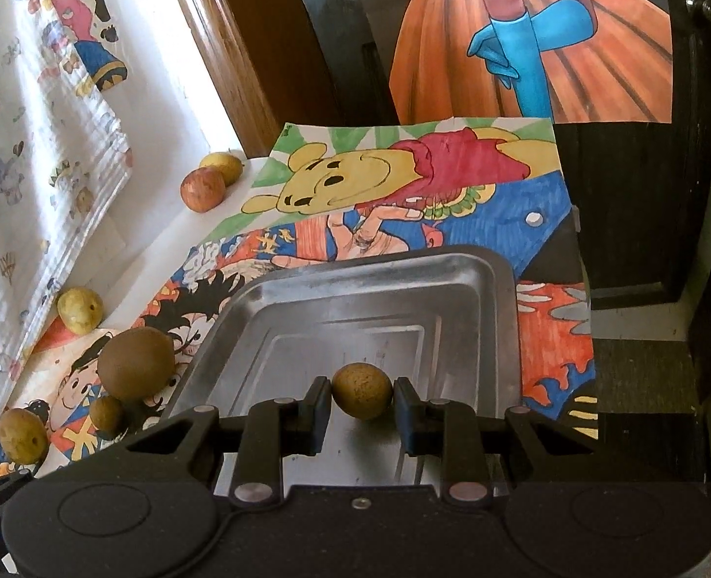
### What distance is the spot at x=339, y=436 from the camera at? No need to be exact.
About 17 centimeters.

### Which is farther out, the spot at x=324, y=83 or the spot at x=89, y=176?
The spot at x=324, y=83.

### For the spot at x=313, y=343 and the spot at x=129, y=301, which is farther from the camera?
The spot at x=129, y=301.

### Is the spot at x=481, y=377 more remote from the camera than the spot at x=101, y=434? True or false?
False.

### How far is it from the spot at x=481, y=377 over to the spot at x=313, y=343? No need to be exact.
About 11 centimeters.

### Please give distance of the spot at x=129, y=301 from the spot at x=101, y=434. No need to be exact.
About 19 centimeters.

